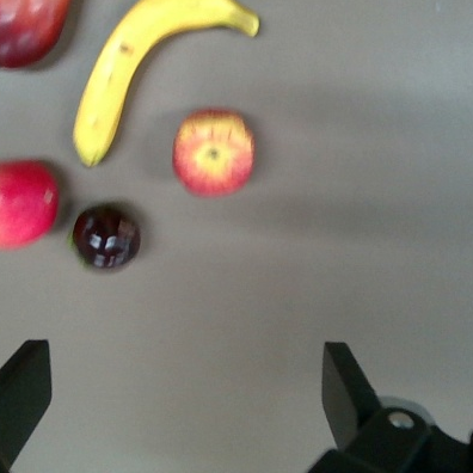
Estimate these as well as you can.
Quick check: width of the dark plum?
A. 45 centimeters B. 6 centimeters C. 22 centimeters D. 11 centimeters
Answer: B.
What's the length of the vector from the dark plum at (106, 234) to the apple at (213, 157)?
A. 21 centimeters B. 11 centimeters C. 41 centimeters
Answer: B.
